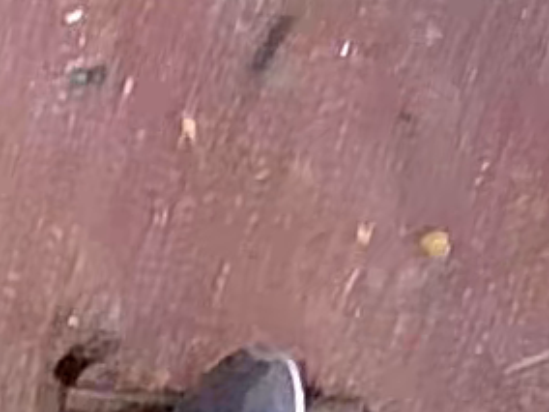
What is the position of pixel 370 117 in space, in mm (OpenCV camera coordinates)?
(88, -82, 1159)

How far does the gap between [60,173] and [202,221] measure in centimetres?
13.4

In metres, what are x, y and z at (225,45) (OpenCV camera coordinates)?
(-0.044, -0.146, 1.156)

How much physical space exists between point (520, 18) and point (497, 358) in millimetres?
321

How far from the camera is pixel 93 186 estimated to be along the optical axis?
1.171 meters

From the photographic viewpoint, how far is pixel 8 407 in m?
1.188

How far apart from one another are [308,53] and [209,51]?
0.089 meters

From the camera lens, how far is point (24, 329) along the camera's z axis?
3.872 ft

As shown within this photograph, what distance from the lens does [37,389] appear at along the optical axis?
1.185 metres

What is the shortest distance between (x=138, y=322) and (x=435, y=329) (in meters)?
0.275

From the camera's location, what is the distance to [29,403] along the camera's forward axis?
1.189 meters

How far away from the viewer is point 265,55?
3.793 ft

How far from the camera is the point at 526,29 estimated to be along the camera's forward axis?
1.153 meters

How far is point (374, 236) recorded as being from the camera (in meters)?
1.166

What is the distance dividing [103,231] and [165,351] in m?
0.124

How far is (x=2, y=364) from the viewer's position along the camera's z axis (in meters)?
1.185

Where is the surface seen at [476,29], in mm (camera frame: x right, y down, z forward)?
(187, -163, 1155)

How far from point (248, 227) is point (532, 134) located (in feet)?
0.911
